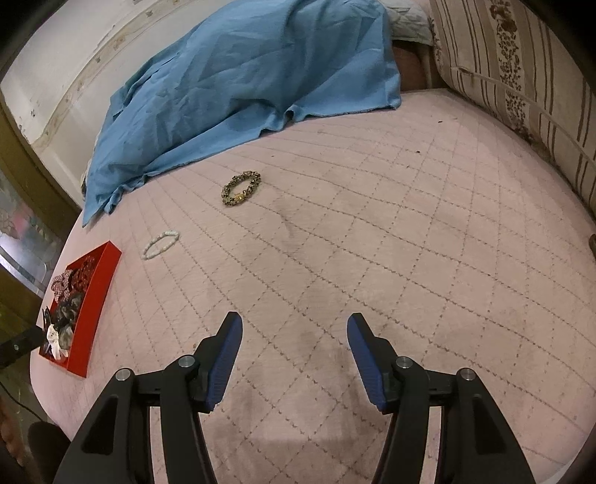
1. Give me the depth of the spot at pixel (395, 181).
Depth: 22 cm.
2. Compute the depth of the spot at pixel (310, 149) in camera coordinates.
Estimated at 31 cm.
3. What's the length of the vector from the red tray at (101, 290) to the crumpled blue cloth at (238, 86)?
Just about 46 cm.
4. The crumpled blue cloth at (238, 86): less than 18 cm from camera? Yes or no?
no
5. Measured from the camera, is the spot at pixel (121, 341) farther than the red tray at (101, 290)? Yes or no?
no
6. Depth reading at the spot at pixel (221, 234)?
It's roughly 26 cm from the lens.
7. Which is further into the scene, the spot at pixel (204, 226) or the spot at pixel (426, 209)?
The spot at pixel (204, 226), by depth.
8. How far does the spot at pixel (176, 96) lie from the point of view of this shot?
That's 37 cm.
